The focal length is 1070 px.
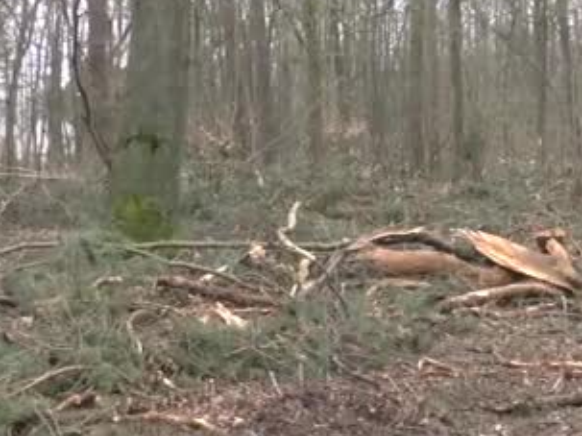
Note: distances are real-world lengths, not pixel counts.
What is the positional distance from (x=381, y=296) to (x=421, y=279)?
0.61m

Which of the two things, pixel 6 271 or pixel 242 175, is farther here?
pixel 242 175

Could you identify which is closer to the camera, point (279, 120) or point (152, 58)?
point (152, 58)

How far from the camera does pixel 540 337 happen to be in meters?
6.70

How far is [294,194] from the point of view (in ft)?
42.0

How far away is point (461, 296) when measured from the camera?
7.40 meters

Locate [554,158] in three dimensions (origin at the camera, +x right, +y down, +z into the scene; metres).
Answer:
(4.08, -0.92, 16.35)

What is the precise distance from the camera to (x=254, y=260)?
7602 mm

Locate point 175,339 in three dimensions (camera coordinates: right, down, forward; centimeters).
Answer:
(-64, 67, 607)

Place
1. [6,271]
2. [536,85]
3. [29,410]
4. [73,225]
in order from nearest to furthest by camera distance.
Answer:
[29,410], [6,271], [73,225], [536,85]

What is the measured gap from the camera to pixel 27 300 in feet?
21.8

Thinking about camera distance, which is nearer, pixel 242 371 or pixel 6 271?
pixel 242 371

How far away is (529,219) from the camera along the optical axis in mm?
9953

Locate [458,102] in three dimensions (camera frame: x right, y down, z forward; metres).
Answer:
(3.02, -2.09, 19.19)

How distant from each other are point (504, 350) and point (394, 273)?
1.52 metres

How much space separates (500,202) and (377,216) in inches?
55.1

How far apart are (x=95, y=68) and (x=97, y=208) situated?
16.5ft

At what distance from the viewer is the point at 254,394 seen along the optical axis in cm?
563

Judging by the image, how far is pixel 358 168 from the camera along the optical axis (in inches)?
591

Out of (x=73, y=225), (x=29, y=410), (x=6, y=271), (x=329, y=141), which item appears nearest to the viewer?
(x=29, y=410)

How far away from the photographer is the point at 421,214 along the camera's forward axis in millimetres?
11440

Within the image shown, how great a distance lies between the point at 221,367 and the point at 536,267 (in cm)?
284

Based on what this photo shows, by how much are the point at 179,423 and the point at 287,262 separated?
97.9 inches
